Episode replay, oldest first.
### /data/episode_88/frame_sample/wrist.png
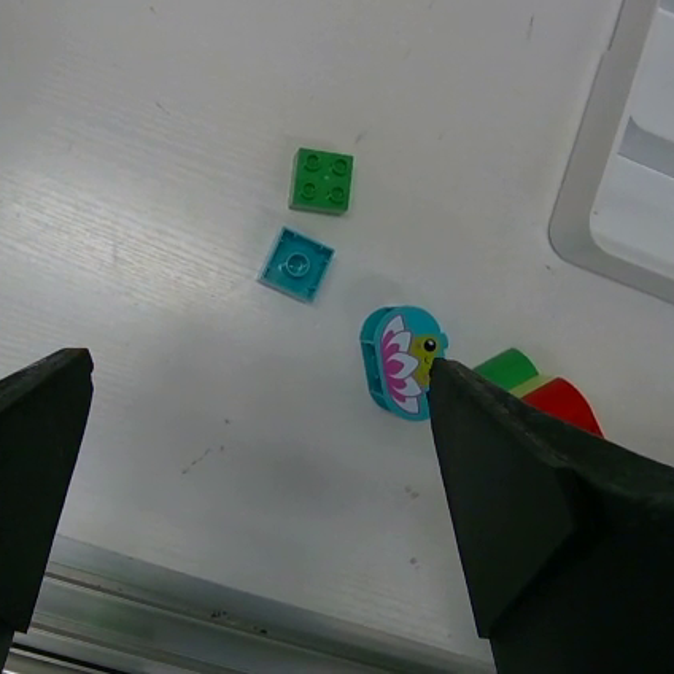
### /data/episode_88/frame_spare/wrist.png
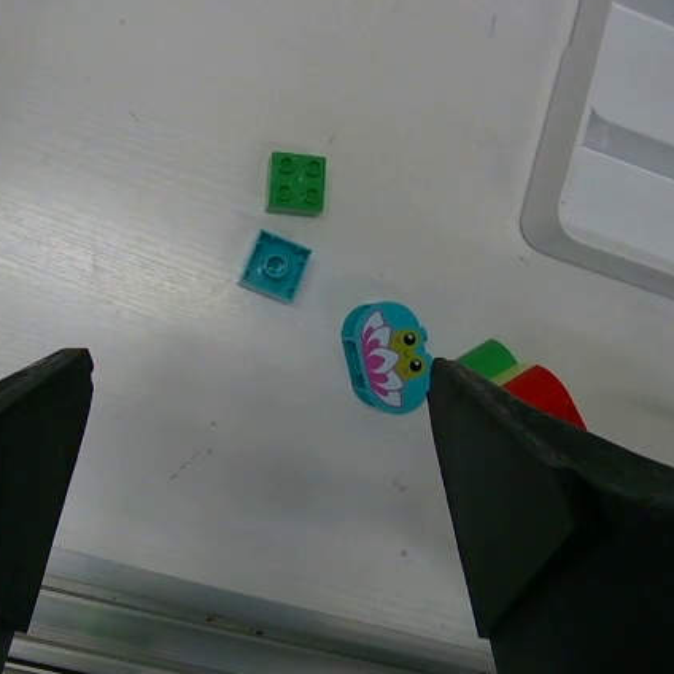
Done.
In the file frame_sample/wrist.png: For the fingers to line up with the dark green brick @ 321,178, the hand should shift 2.7 cm right.
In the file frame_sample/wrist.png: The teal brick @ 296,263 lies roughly 20.2 cm from the fingertips.
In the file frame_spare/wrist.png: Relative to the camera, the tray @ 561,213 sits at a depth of 35.4 cm.
